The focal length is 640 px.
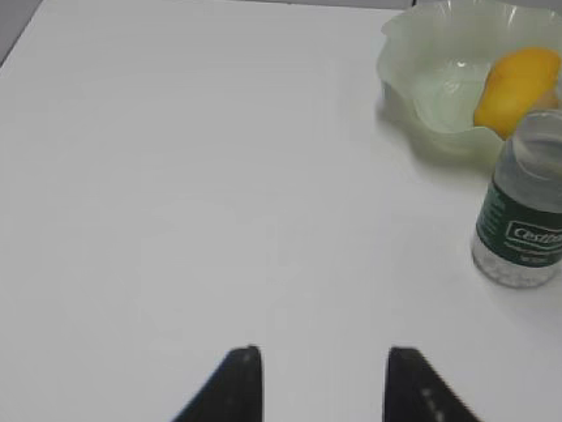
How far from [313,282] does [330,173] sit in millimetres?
113

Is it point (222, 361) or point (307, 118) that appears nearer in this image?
point (222, 361)

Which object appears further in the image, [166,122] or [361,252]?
[166,122]

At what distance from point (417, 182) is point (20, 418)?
32.3 centimetres

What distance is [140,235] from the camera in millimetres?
462

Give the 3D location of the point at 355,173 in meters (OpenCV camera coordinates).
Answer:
(0.060, -0.030, 0.513)

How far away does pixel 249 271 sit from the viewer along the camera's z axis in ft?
1.447

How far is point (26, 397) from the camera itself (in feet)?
1.229

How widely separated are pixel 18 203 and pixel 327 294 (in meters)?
0.238

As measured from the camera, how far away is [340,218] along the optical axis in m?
0.478

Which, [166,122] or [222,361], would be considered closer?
[222,361]

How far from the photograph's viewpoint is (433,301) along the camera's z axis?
42.6 centimetres

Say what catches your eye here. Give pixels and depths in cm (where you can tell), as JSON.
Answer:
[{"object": "yellow-orange mango", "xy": [514, 86], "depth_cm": 51.4}, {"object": "wavy pale green plate", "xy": [425, 64], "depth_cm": 59.4}, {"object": "clear green-labelled water bottle", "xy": [544, 180]}]

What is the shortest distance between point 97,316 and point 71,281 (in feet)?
0.116

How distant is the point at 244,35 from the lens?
651 mm

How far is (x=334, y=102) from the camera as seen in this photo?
1.899 feet

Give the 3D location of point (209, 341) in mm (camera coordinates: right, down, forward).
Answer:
(-45, 82, 402)

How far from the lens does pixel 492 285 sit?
0.436 meters
